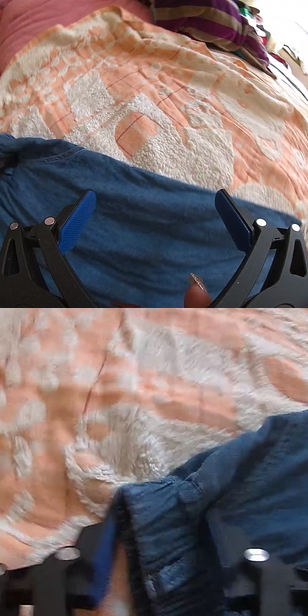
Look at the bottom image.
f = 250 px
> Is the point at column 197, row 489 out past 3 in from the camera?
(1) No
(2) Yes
2
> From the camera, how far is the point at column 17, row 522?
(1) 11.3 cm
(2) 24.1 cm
1
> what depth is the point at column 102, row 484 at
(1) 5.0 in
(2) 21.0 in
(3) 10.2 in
1
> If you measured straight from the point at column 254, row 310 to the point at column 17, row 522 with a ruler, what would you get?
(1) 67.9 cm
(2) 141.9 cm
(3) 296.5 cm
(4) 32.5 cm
4
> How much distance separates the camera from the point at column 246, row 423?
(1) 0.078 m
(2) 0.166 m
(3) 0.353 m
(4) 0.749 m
2
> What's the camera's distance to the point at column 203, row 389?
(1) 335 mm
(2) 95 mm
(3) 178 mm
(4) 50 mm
3
